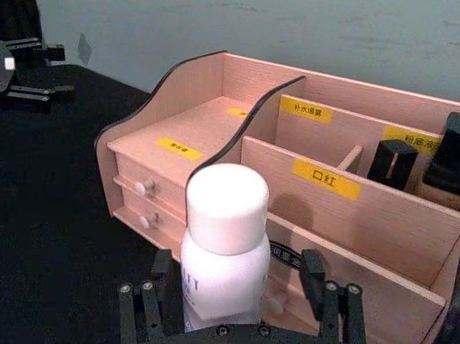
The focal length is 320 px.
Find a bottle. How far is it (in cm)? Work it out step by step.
Position in the image: (224, 256)
Edges: (181, 247), (270, 247)
Size in pixels = 270 - 181 = 89 px
Real size ≈ 4.2 cm
Depth = focal length × real size / size in pixels = 320 × 4.2 / 89 = 15.1 cm
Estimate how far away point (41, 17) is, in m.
0.865
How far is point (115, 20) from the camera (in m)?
0.648
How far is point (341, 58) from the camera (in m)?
0.376
